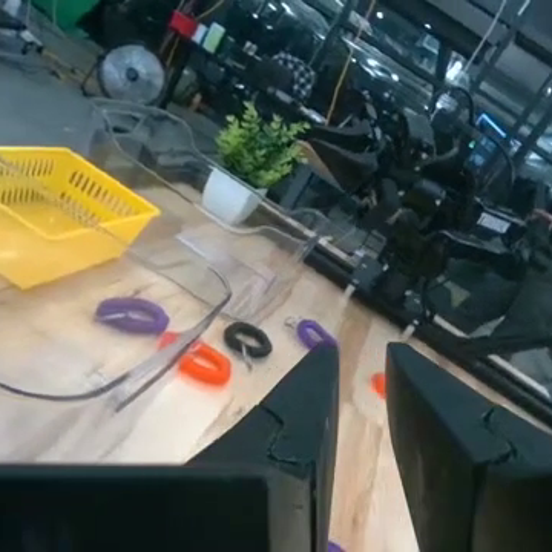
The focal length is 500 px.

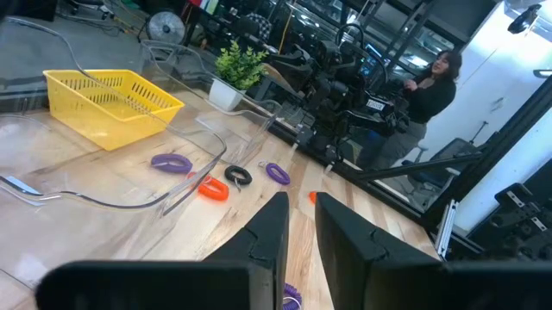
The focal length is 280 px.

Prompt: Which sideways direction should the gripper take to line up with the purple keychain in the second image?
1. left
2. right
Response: 1. left

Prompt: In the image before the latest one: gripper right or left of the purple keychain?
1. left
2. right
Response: 2. right

